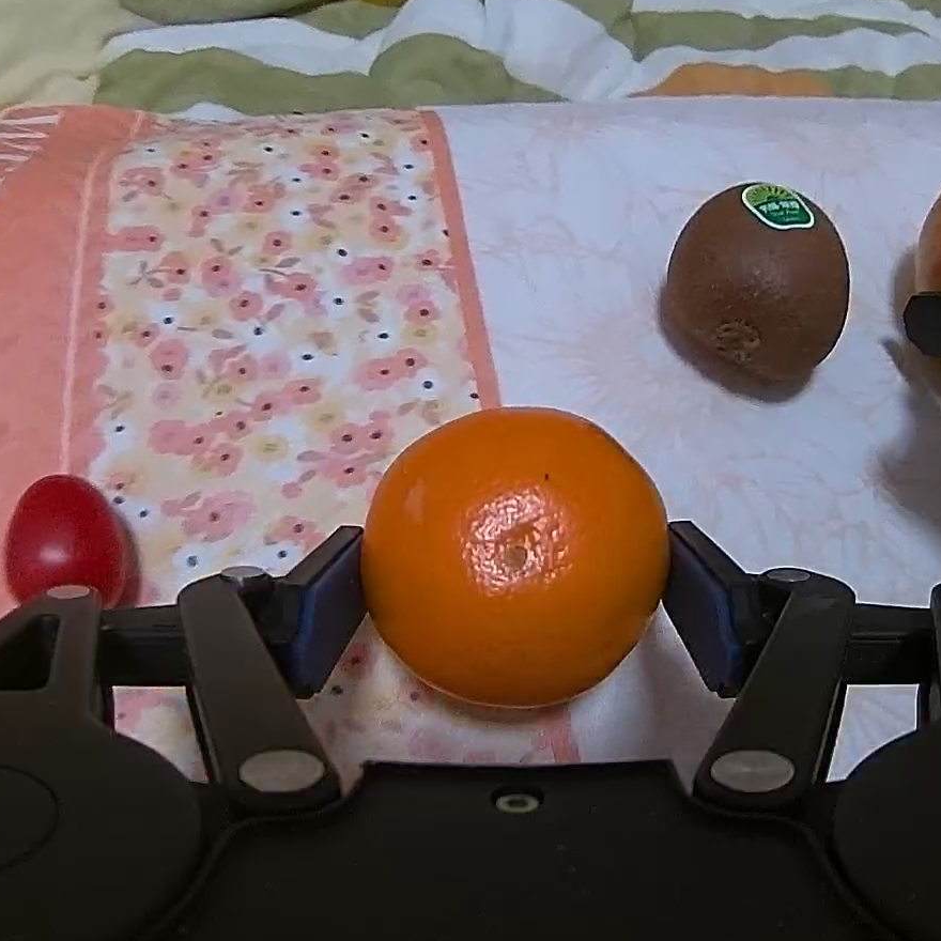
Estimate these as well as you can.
Edge to edge, the small orange fruit at pixel column 517, row 540 spans 54 millimeters.
The red cherry tomato sits 152 millimeters from the camera.
Looking through the camera, the small orange fruit at pixel column 517, row 540 is about 127 millimeters away.
The actual distance between the red cherry tomato at pixel column 65, row 530 and the small orange fruit at pixel column 517, row 540 is close to 102 millimeters.
